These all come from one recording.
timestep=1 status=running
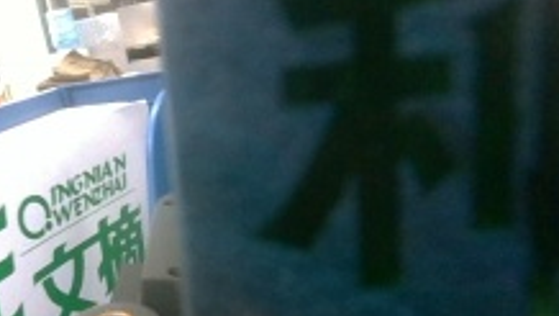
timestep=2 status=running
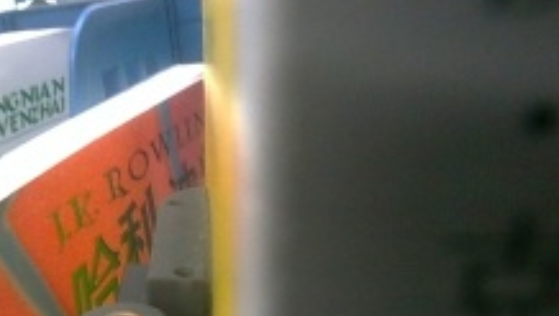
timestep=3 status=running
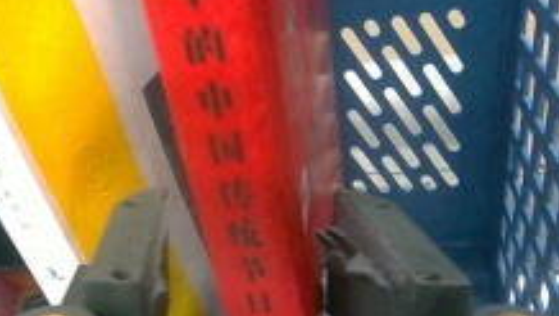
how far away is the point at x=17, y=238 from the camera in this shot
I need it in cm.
About 11.8cm.
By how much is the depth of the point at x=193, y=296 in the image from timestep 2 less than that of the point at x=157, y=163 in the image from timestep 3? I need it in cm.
7.6cm.
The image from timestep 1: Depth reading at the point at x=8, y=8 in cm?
About 366.3cm.
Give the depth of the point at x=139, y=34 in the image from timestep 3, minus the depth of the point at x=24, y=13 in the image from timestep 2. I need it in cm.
-8.6cm.
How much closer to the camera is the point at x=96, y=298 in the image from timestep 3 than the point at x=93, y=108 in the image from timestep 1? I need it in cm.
15.7cm.
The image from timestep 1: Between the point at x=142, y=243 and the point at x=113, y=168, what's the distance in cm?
About 3.9cm.
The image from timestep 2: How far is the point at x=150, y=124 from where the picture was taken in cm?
About 16.3cm.
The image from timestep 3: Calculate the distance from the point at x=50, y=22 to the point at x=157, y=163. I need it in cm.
About 5.4cm.
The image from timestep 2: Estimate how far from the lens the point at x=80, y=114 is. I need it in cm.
About 16.1cm.
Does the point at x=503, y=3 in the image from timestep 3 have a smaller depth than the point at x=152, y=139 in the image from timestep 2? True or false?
False.
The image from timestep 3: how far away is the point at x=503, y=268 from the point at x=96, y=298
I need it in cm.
About 23.2cm.
